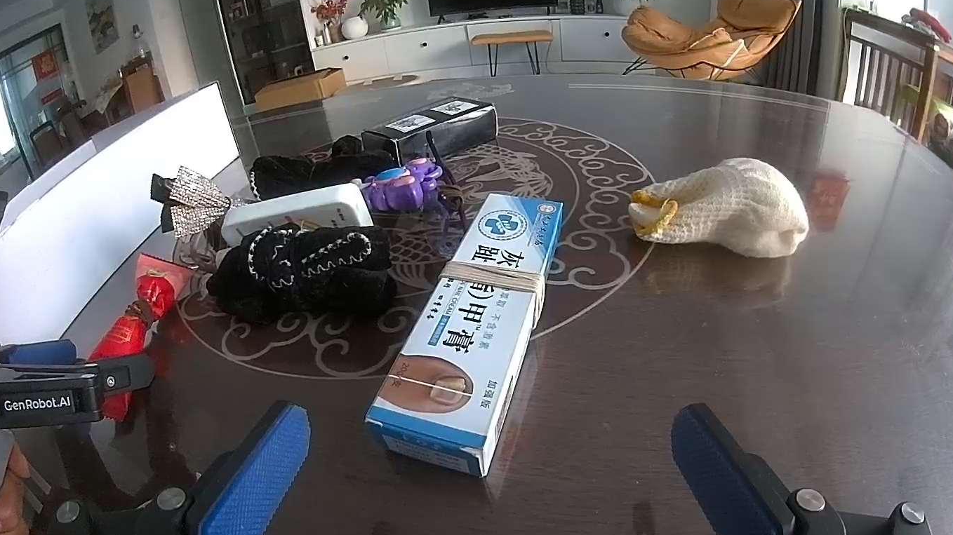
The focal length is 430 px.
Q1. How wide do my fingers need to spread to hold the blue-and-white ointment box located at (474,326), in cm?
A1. 4.3

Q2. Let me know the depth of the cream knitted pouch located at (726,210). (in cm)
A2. 20.9

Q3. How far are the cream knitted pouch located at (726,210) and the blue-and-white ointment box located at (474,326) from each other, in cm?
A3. 15.4

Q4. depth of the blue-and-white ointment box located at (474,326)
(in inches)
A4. 6.4

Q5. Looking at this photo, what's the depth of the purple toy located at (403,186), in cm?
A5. 27.4

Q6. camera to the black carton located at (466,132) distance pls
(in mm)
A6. 376

